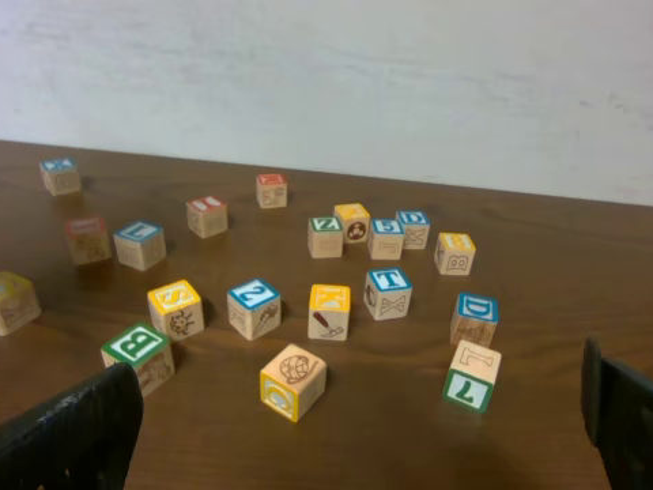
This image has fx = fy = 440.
Prompt: Does the wooden block at (0, 298) have to shift right or left so it's in the horizontal middle of the photo?
Response: Right

Prompt: Relative position in the image: is the wooden block at (0, 298) right or left of the green block at (465, 388)?
Response: Left

Prompt: i'm wondering: would 300 mm forward leave the fingertips short of the green block at (465, 388)?
Response: No

